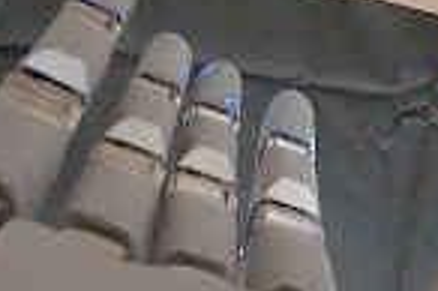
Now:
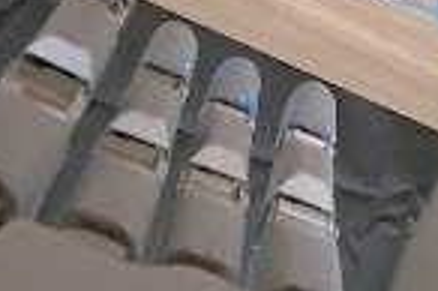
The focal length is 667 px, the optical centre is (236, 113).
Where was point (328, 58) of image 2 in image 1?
out of view
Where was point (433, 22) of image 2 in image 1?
out of view
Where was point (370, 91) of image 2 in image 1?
out of view
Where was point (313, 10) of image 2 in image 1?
out of view
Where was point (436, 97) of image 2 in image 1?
out of view
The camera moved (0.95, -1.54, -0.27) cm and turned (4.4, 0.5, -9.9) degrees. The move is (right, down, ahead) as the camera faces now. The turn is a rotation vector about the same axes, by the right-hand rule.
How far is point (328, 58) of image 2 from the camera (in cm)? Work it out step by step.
Same point in image 1: out of view, so can't triangulate
Depth ≈ 50.5 cm
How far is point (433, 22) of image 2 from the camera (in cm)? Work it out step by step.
Same point in image 1: out of view, so can't triangulate
Depth ≈ 34.2 cm
